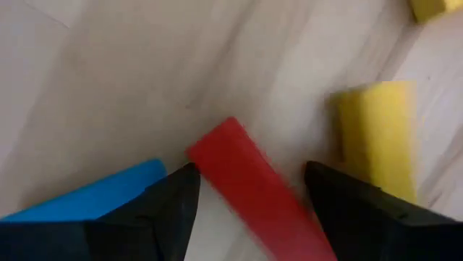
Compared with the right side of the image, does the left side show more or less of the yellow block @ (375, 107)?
Less.
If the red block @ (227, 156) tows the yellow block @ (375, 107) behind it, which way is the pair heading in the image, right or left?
Left.
